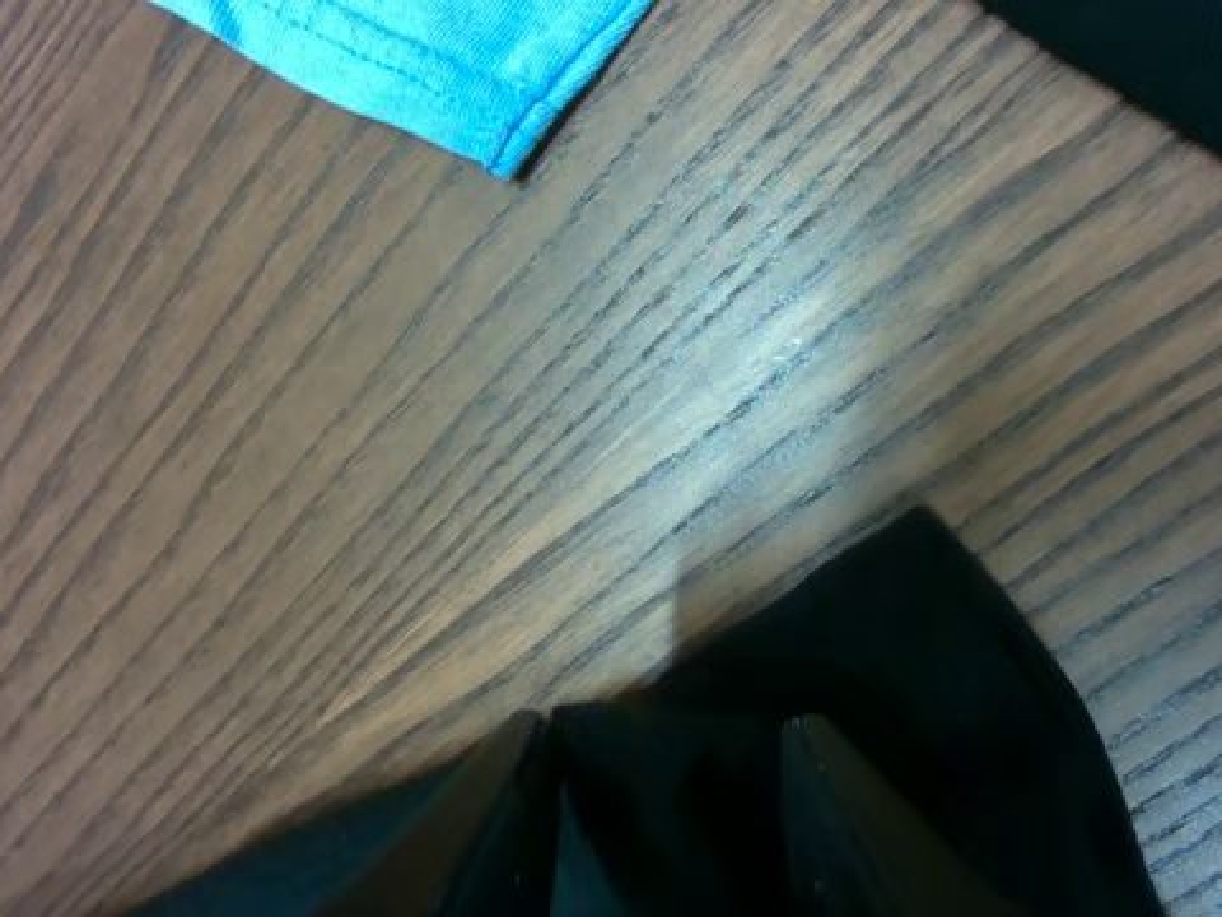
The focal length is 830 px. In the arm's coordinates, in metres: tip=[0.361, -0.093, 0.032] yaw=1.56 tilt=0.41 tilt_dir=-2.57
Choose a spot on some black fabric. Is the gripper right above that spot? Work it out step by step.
Black fabric: pixel (894, 648)
Where the gripper would land: (721, 649)
Offset right in the picture ≈ 0.027 m
Offset up in the picture ≈ 0.002 m
Picture right, in the arm's axes = (cos(yaw), sin(yaw)) = (cos(1.56), sin(1.56)) = (0.011, 1.000)
Picture up, in the arm's axes = (-sin(yaw), cos(yaw)) = (-1.000, 0.011)
Move = offset right · picture right + offset up · picture up = 0.027 · (0.011, 1.000) + 0.002 · (-1.000, 0.011) = (-0.002, 0.027) m
Goal = tip + move = (0.361, -0.093) + (-0.002, 0.027) = (0.359, -0.066) m
Length of the move = √((-0.002)² + 0.027²) = 0.027 m
Lined up (within 0.02 m)? 0.027 ≥ 0.02, so no
